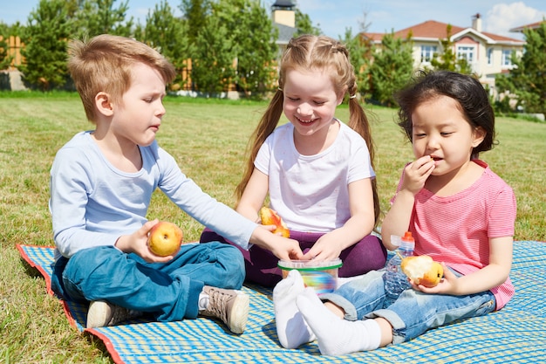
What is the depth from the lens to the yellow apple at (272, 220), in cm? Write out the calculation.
Edges: (259, 211), (290, 235)
Real span parallel to the image plane ≈ 21.2 cm
Apparent span = sqrt((290 - 259)^2 + (235 - 211)^2) = 39 px
Focal length ≈ 600 px
Depth = focal length * real span / apparent span = 600 * 21.2 / 39 = 326.2 cm
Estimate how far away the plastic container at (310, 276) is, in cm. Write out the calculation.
Edges: (278, 266), (342, 263)
Real span parallel to the image plane ≈ 30.7 cm
Apparent span = sqrt((342 - 278)^2 + (266 - 263)^2) = 64 px
Depth = focal length * real span / apparent span = 600 * 30.7 / 64 = 287.8 cm
